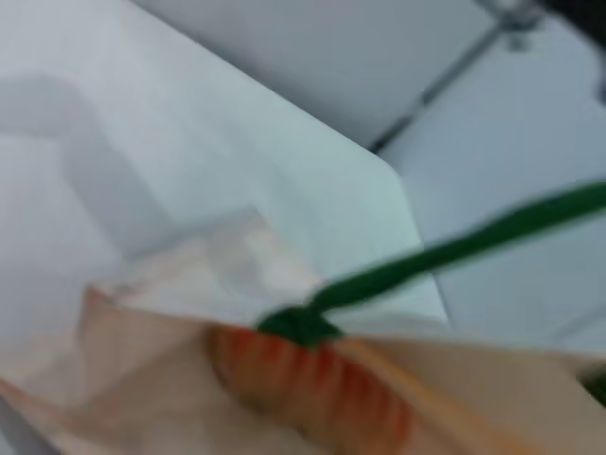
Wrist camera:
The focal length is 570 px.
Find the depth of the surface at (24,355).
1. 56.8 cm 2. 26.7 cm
2
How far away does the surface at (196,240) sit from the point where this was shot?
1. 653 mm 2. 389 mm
2
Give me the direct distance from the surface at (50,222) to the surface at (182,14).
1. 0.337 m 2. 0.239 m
1
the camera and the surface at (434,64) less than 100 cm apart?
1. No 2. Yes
2
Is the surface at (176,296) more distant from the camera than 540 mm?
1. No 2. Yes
1
